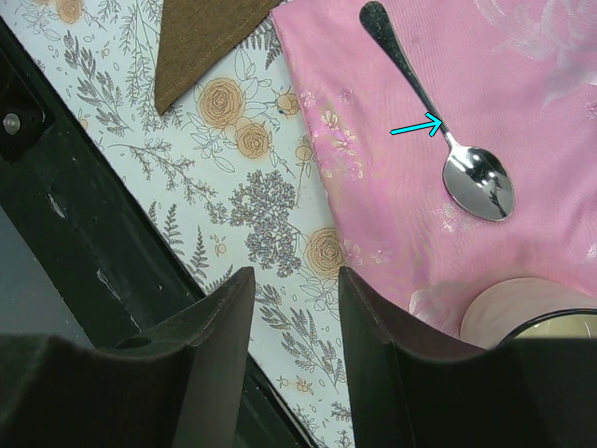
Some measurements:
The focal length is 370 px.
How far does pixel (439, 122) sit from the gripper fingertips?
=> 163 millimeters
